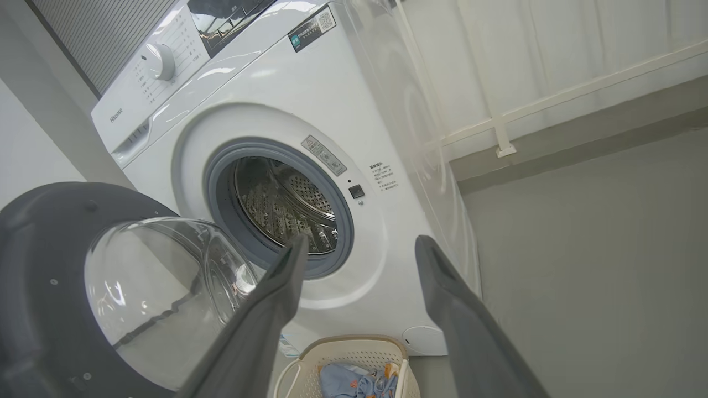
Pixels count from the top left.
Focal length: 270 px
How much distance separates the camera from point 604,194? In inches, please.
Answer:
31.2 inches.
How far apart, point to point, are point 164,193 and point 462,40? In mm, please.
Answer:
1080 millimetres.
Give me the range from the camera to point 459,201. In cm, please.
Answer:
73.8 centimetres.
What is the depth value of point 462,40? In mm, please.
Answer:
992 millimetres.
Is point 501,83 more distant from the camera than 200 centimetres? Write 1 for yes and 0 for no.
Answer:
0
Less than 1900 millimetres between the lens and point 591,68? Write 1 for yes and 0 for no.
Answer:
1
